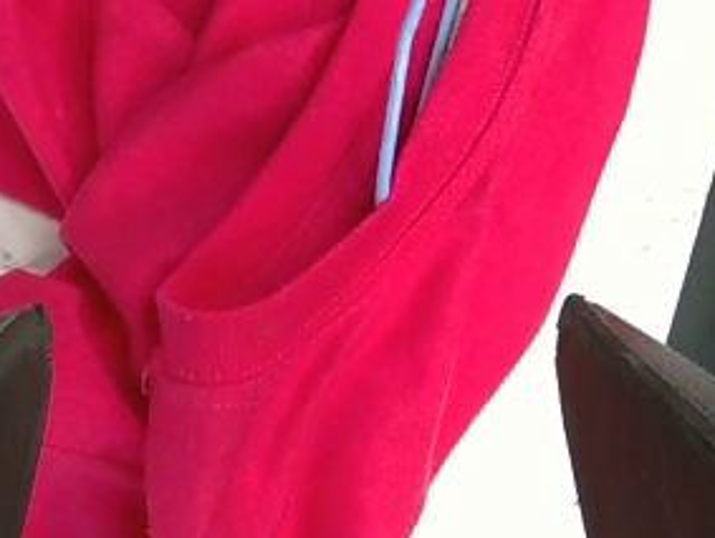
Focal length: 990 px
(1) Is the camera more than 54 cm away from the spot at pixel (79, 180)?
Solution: no
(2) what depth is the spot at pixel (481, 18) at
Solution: approx. 27.5 cm
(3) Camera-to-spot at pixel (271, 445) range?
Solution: approx. 24.5 cm
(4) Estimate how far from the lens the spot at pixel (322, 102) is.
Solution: approx. 26.6 cm
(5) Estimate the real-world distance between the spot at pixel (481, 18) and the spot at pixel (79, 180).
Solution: approx. 12.3 cm
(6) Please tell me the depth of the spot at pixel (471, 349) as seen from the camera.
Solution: approx. 28.5 cm
